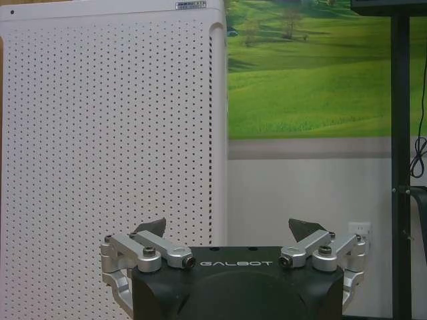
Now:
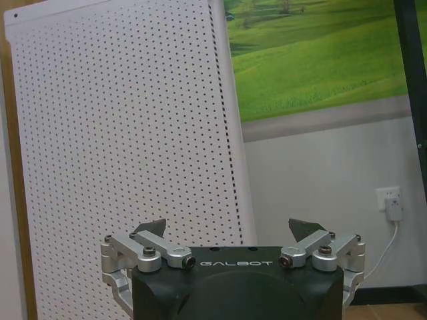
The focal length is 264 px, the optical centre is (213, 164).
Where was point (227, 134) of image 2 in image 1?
[210, 167]
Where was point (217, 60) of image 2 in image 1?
[210, 93]
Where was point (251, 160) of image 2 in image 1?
[234, 177]
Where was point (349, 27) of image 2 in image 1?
[347, 62]
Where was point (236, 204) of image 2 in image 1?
[210, 236]
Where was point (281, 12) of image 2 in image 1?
[284, 36]
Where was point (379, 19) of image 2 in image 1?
[376, 60]
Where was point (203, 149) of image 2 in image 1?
[185, 179]
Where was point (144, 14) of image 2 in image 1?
[144, 34]
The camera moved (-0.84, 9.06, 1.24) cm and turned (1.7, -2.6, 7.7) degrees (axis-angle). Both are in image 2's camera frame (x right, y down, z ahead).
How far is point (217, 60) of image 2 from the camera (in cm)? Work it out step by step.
Match in image 1: (210, 93)
Lens distortion: small
Corrected for the turn = (210, 93) rotated by (-1.7, 2.6, -7.7) degrees = (213, 102)
Disparity in y = 102 - 60 = 42 px
Pixels from centre = 102 - 164 = -62 px
Depth = (focal length * move down - pixels from centre * move ahead) / disparity = (264 * 9.06 - (-62) * 1.24) / 42 = (2391.84 - (-76.88)) / 42 = 2468.72 / 42 = 58.8 cm
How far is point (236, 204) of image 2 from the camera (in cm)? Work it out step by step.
Match in image 1: (210, 236)
Lens distortion: small
Corrected for the turn = (210, 236) rotated by (-1.7, 2.6, -7.7) degrees = (232, 244)
Disparity in y = 244 - 204 = 40 px
Pixels from centre = 244 - 164 = 80 px
Depth = (focal length * move down - pixels from centre * move ahead) / disparity = (264 * 9.06 - 80 * 1.24) / 40 = (2391.84 - 99.2) / 40 = 2292.64 / 40 = 57.3 cm
